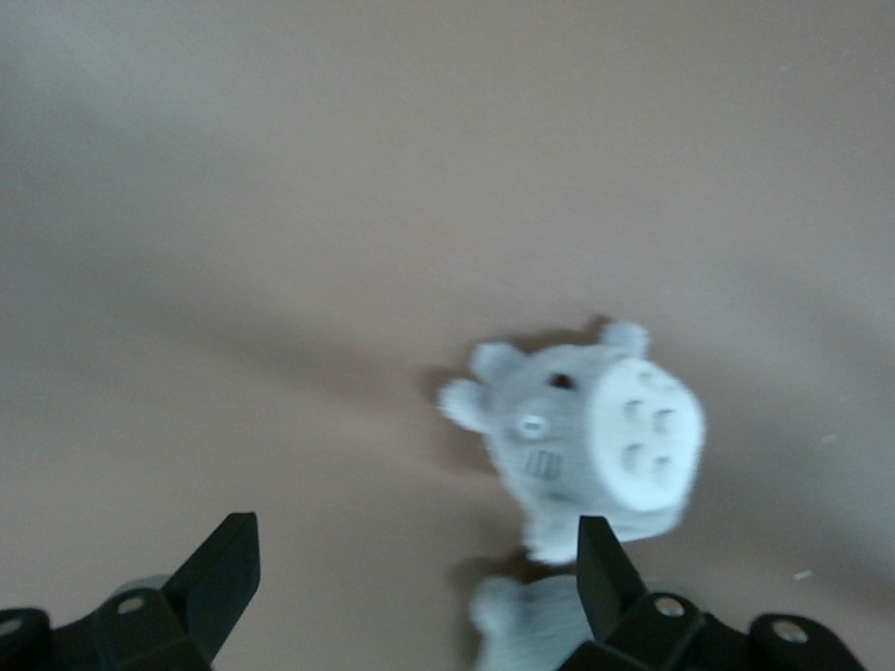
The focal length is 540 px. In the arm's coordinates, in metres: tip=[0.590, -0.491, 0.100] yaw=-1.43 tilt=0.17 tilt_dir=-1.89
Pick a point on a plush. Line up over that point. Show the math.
Plush: at (592, 432)
Where the gripper would land: (398, 434)
Offset right in the picture ≈ 0.068 m
Offset up in the picture ≈ 0.021 m
Picture right, in the arm's axes = (cos(yaw), sin(yaw)) = (cos(-1.43), sin(-1.43)) = (0.140, -0.990)
Picture up, in the arm's axes = (-sin(yaw), cos(yaw)) = (0.990, 0.140)
Move = offset right × picture right + offset up × picture up = 0.068 × (0.140, -0.990) + 0.021 × (0.990, 0.140) = (0.030, -0.064) m
New position = tip + move = (0.590, -0.491) + (0.030, -0.064) = (0.620, -0.555) m
Length of the move = √(0.030² + (-0.064)²) = 0.071 m
Lined up before moving (within 0.02 m)? 0.071 ≥ 0.02, so no
